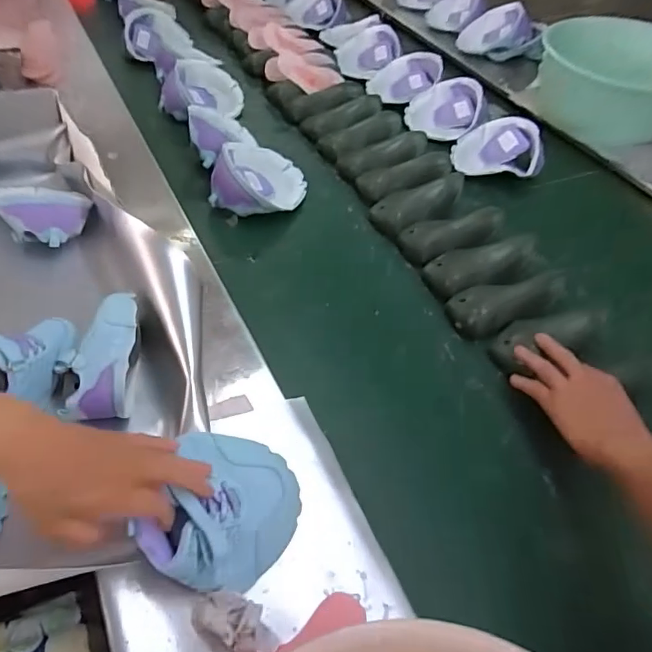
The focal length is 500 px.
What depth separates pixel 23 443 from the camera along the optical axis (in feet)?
1.111

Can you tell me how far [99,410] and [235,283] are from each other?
30.6 cm

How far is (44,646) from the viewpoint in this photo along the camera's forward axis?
395 mm

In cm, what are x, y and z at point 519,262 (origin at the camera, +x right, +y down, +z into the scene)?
(27.4, -9.0, 78.9)

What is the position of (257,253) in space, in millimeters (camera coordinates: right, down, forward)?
(-111, -110, 779)

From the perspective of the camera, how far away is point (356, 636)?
32.4cm

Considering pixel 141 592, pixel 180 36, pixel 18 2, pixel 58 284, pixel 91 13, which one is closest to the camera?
pixel 141 592

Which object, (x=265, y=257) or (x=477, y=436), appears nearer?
(x=477, y=436)

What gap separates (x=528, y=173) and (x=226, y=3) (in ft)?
3.082

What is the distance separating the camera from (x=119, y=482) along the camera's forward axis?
0.365m

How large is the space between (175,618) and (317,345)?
36.1cm

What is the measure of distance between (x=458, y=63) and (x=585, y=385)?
0.999 metres

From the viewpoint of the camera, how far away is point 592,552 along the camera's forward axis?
56.0cm

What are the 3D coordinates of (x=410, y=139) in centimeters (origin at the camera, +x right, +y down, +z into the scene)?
(14.6, -33.6, 97.3)

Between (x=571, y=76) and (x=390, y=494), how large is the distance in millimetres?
922

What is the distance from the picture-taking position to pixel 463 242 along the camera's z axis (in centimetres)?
81.4

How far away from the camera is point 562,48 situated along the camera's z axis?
109.5 cm

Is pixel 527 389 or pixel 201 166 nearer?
pixel 527 389

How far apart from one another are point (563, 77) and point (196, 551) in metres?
1.118

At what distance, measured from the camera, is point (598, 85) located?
1068 millimetres

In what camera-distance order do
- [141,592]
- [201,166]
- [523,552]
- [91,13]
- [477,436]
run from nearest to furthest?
[141,592] < [523,552] < [477,436] < [201,166] < [91,13]

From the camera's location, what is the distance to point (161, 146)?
97.8cm

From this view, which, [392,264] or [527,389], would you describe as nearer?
[527,389]
